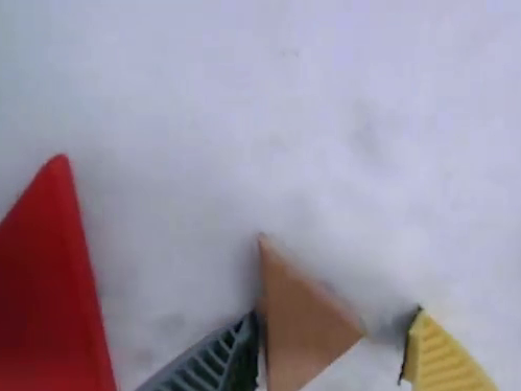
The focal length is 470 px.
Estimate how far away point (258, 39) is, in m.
0.093
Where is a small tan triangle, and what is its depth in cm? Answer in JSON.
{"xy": [301, 330], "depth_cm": 11.2}
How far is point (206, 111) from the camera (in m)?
0.098
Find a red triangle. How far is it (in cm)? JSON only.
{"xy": [30, 330], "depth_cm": 10.7}
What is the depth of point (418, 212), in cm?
10.6
